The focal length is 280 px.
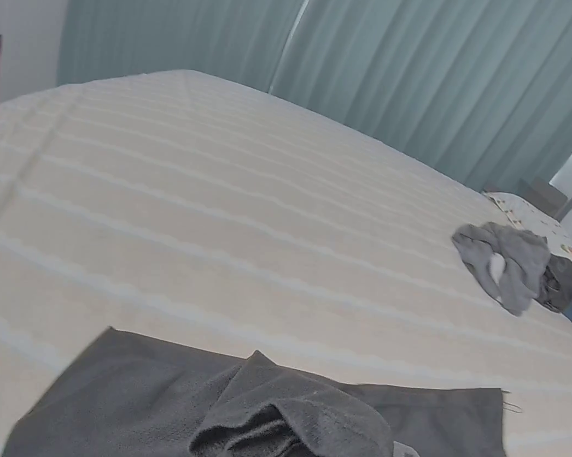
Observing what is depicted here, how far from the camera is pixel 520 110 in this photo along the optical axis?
47.78 inches

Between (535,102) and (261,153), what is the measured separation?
1.587 metres

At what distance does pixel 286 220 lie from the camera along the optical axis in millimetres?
397

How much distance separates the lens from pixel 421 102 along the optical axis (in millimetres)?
1368

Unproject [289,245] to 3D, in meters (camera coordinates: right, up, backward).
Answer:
(0.004, -0.021, -0.349)

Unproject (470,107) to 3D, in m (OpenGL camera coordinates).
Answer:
(0.913, 0.707, -1.301)

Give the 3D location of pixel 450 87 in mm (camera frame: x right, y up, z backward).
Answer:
(781, 785, -1290)

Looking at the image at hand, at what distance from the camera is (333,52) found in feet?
4.542

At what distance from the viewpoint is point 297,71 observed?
57.89 inches

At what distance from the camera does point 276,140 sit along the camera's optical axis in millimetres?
692

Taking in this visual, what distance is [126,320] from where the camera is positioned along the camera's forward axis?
214mm

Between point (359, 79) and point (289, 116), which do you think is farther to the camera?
point (359, 79)

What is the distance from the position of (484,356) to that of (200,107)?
82.2 cm

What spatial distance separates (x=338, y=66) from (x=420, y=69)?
41.0 centimetres

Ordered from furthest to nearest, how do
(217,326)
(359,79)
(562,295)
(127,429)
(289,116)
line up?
(359,79), (289,116), (562,295), (217,326), (127,429)

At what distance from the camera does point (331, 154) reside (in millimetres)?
733

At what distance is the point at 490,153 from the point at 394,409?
1705mm

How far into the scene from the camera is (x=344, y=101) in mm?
1476

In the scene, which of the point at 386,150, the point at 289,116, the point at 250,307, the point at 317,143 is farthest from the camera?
the point at 386,150

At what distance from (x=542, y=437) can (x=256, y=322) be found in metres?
0.346

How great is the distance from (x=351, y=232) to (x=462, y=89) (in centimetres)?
138.1

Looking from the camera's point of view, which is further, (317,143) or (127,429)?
(317,143)

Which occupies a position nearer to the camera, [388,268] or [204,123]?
[388,268]
